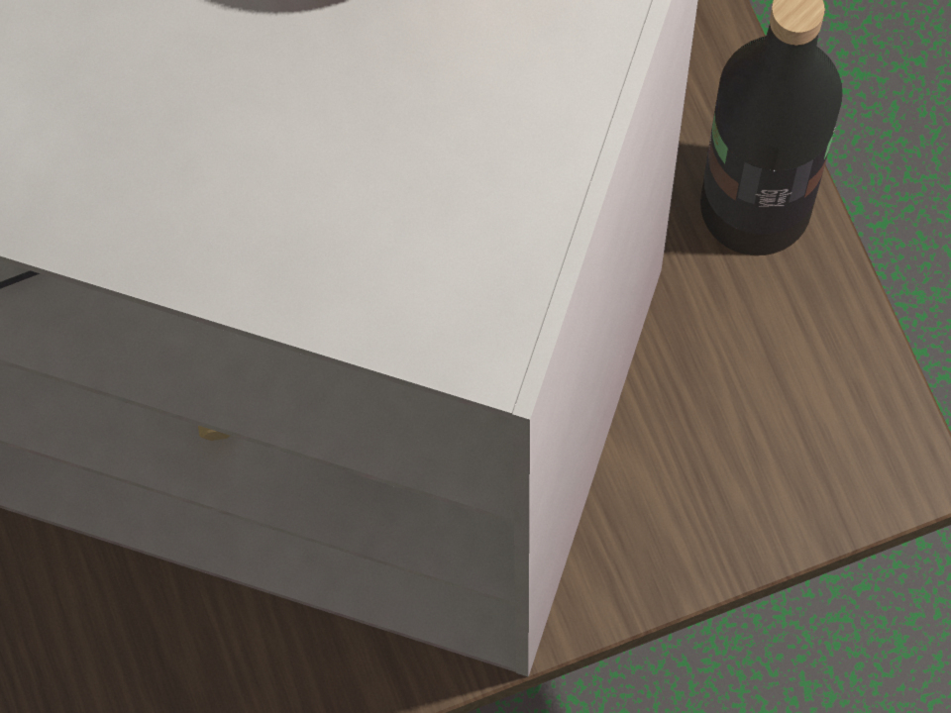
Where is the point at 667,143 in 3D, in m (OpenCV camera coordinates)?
(0.108, -0.121, 1.546)

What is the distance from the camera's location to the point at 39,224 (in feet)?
4.146

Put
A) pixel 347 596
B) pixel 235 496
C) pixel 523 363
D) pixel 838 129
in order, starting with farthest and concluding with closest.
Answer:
1. pixel 838 129
2. pixel 347 596
3. pixel 235 496
4. pixel 523 363

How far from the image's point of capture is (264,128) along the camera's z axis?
127.7cm

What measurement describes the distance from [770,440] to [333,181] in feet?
2.002

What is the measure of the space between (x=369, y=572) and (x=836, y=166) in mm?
946

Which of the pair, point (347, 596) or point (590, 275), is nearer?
point (590, 275)

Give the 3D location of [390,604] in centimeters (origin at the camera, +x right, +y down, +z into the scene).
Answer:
(-5.5, 16.0, 176.3)

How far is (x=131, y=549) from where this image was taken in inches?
70.28

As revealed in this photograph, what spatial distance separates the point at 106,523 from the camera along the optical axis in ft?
5.852

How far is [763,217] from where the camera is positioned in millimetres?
1777

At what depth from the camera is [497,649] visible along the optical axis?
175.3 cm

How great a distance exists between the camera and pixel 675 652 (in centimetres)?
241.7

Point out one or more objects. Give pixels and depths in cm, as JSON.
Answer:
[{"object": "bottle", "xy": [771, 134], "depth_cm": 166.1}]

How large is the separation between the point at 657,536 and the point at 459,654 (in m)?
0.151

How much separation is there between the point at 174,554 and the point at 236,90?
56.0 cm

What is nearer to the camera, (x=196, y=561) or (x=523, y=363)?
(x=523, y=363)

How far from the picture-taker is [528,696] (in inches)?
94.74
